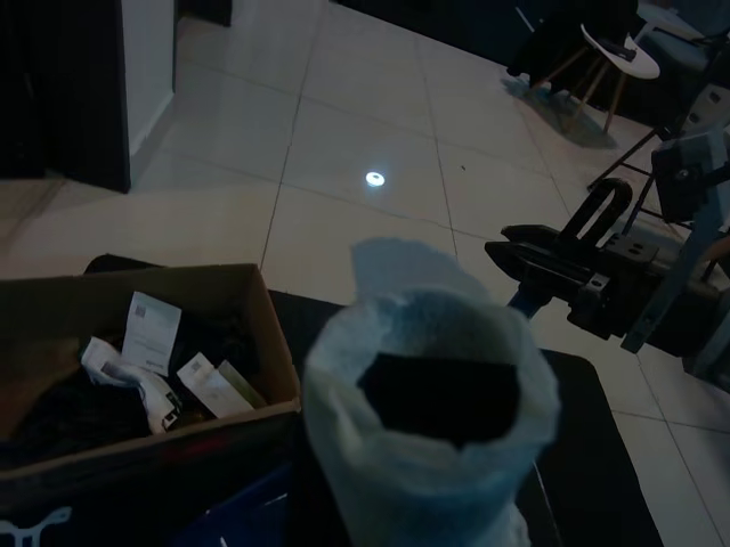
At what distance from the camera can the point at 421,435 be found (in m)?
0.189

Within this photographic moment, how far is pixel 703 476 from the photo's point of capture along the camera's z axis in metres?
1.018

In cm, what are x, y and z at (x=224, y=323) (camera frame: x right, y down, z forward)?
(-24.3, 8.4, 78.5)

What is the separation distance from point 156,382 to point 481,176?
3.969 ft

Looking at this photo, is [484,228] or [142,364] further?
[484,228]

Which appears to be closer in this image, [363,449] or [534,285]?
[363,449]

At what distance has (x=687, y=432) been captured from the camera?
108.5 centimetres

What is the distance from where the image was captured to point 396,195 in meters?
1.285

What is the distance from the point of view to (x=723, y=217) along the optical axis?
0.234 meters

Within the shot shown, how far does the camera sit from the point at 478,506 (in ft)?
0.499

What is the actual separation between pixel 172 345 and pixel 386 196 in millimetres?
735

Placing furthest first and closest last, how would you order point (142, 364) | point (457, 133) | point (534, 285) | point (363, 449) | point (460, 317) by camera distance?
point (457, 133) → point (142, 364) → point (534, 285) → point (460, 317) → point (363, 449)

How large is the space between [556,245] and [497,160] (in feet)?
4.620

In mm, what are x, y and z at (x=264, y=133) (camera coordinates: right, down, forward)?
(-285, -395, 1279)

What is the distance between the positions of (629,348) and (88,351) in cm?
67.2

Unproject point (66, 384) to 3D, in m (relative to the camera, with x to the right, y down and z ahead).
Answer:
(-0.420, 0.155, 0.639)

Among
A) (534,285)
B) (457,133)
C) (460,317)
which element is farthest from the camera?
(457,133)

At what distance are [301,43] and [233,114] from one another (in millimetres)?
653

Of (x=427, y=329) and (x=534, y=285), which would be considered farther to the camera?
(x=534, y=285)

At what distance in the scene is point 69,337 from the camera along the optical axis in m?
0.710

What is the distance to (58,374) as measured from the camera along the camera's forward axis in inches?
26.53

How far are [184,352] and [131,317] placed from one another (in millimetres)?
95

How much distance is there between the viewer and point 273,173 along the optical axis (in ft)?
3.856
